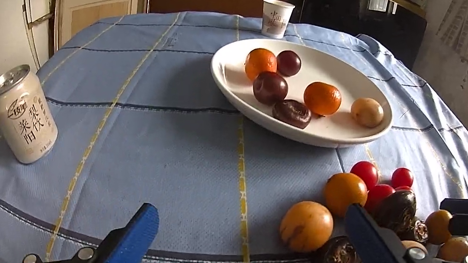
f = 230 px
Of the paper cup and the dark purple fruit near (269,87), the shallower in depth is the dark purple fruit.
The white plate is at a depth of 0.261m.
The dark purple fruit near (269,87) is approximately 0.039m in width.
